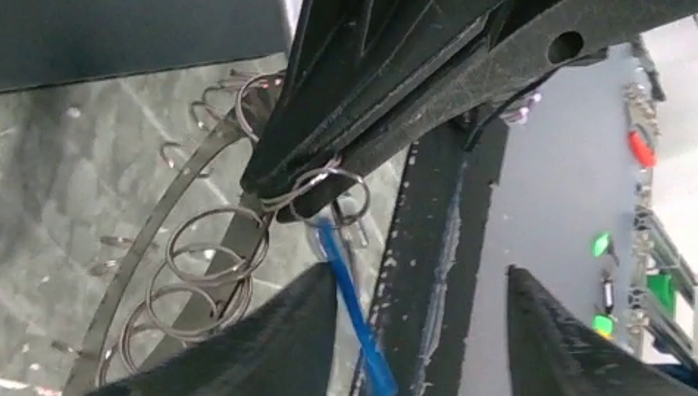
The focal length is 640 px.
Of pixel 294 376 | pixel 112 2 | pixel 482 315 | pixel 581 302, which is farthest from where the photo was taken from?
pixel 581 302

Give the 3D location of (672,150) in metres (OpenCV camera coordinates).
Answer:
(0.888, -0.130, 1.632)

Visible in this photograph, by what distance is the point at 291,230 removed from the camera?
15.77 inches

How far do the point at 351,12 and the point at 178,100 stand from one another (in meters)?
0.197

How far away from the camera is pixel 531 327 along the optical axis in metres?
0.097

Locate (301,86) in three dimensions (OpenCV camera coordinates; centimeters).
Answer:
(-1.1, -2.8, 16.2)

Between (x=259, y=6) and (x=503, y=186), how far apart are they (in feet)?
1.032

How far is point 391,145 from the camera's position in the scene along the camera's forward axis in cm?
15.0

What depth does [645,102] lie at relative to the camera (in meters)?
0.962

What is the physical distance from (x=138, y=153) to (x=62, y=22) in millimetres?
71

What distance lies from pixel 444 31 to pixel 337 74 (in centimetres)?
2.8

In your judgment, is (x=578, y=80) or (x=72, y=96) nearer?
(x=72, y=96)

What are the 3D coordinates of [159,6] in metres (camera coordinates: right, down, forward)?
(-0.088, -0.091, 0.317)

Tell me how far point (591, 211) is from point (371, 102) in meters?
0.675

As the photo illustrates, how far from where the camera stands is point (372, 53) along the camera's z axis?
15.0 cm

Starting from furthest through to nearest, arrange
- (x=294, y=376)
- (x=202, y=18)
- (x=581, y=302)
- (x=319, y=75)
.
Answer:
(x=581, y=302)
(x=202, y=18)
(x=319, y=75)
(x=294, y=376)

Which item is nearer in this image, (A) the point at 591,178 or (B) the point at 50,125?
(B) the point at 50,125

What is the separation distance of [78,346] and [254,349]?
0.242 meters

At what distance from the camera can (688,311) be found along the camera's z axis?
1.001m

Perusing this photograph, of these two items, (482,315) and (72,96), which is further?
(482,315)

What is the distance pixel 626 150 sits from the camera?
87.1 centimetres

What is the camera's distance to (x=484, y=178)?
1.849 ft

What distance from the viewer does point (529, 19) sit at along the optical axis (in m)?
0.143
